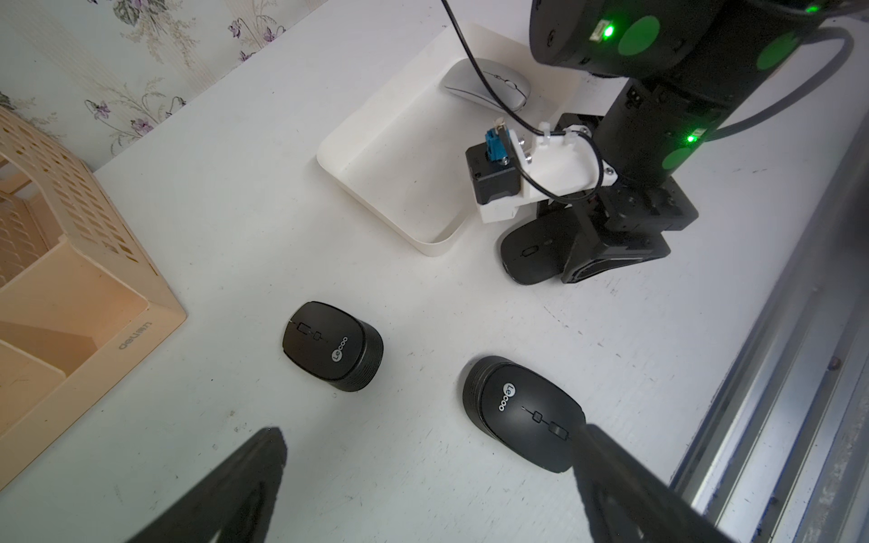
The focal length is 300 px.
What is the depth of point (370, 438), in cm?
26.3
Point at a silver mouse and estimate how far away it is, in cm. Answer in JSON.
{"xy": [508, 82], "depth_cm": 37.3}
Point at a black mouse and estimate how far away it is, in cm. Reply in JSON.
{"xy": [517, 406], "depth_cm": 23.4}
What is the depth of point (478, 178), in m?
0.200
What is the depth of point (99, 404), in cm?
29.6
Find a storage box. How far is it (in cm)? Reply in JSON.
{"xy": [88, 304], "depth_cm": 29.2}
